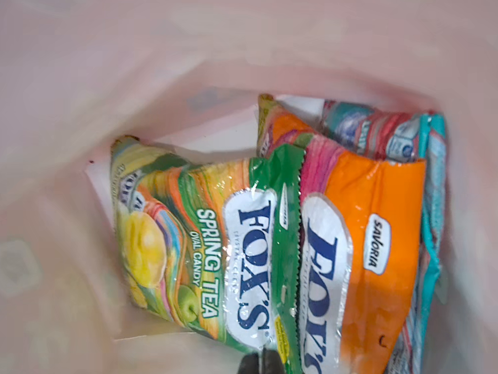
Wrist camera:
In the picture, if the green packet at pixel (x=205, y=221) slid a little to the left, would the sideways gap between the green packet at pixel (x=205, y=221) and the orange packet at pixel (x=361, y=196) widen?
yes
Suppose a toss meant for the orange packet at pixel (x=361, y=196) hit the green packet at pixel (x=205, y=221) instead. Did it go wide to the left or right of the target, as seen by the camera?
left
Dragging both straight at the camera, does the green packet at pixel (x=205, y=221) reach it after the orange packet at pixel (x=361, y=196)?
yes
Sorting objects by depth in ascending order, with depth measured from the camera, which comes first, the orange packet at pixel (x=361, y=196) or the green packet at pixel (x=205, y=221)?
the orange packet
